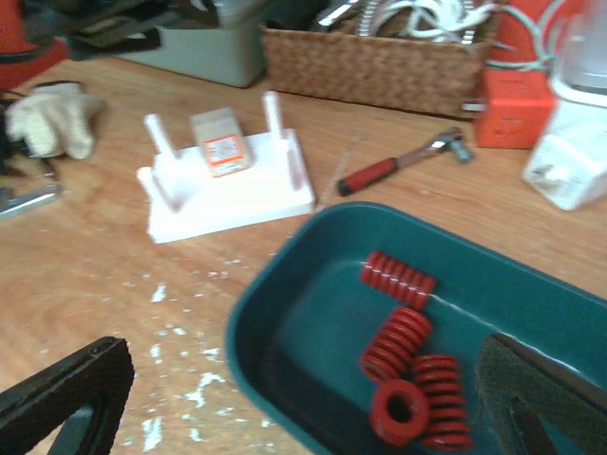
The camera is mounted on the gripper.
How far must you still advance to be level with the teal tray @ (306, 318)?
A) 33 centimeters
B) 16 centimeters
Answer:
B
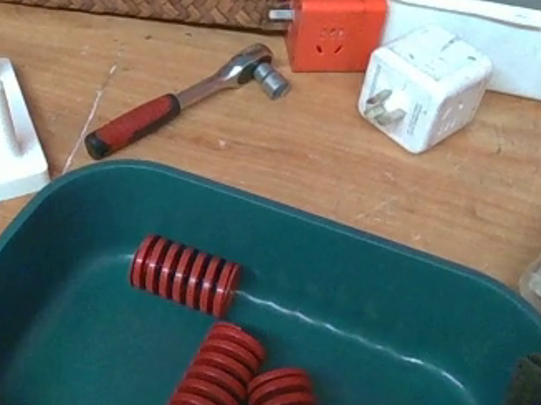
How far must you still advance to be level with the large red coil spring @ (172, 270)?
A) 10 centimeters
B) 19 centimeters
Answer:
B
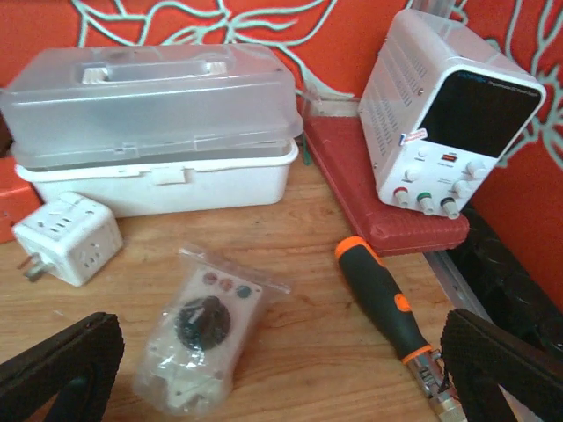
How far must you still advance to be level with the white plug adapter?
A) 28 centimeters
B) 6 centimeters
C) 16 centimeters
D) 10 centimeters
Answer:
C
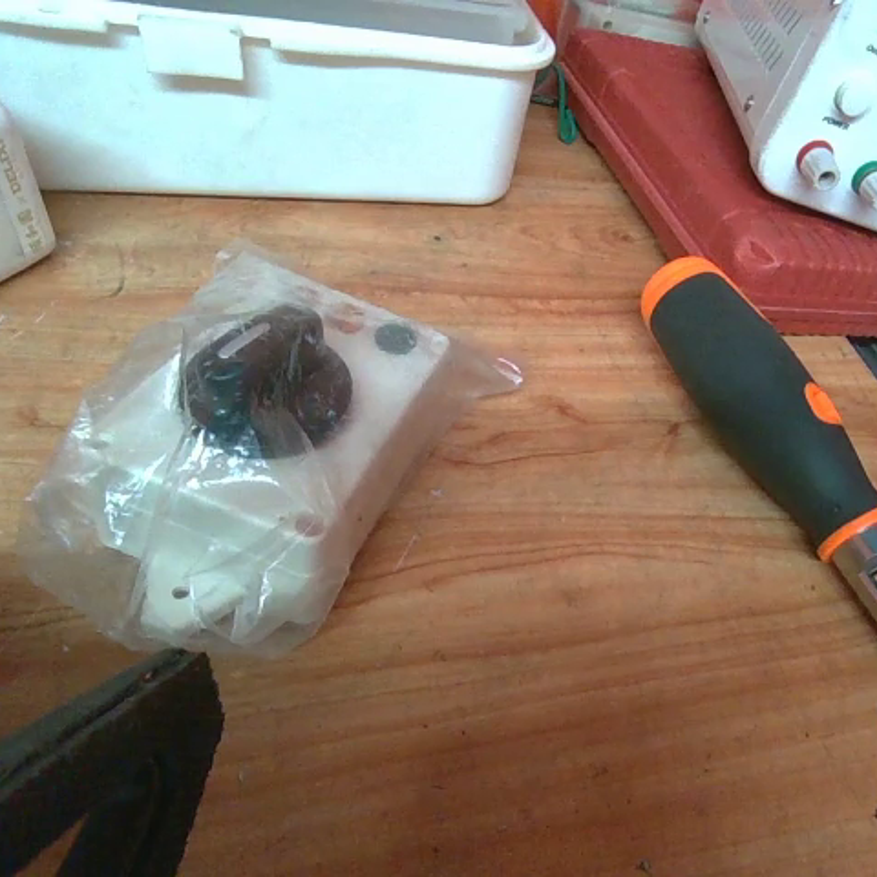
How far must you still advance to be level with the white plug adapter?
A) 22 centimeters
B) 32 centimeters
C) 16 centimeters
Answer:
C
